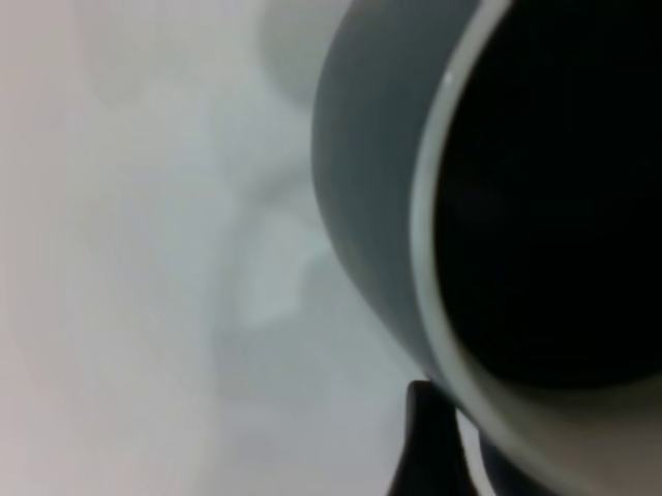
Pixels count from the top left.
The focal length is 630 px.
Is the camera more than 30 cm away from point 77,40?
No.
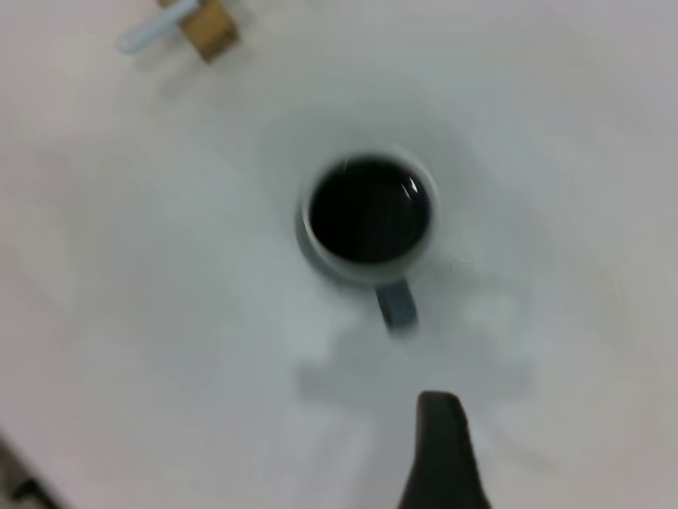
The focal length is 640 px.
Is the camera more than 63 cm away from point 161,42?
No.
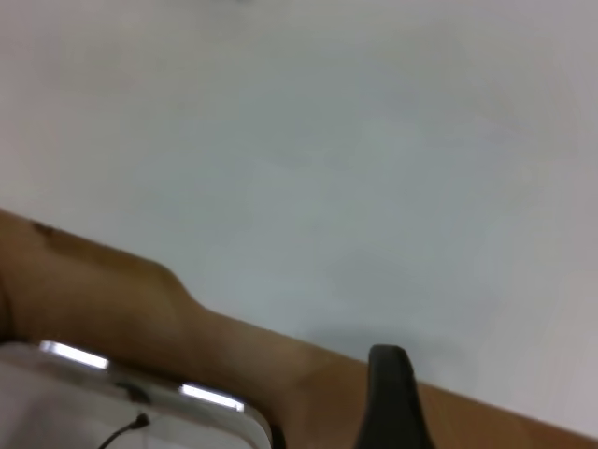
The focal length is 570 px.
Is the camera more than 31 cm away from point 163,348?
Yes.
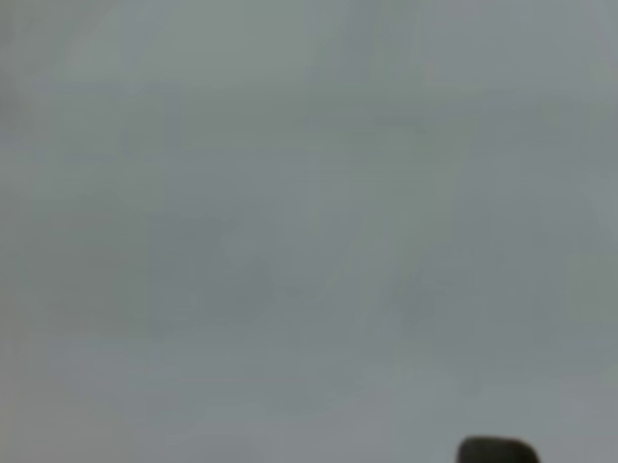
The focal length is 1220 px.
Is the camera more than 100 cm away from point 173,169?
No.
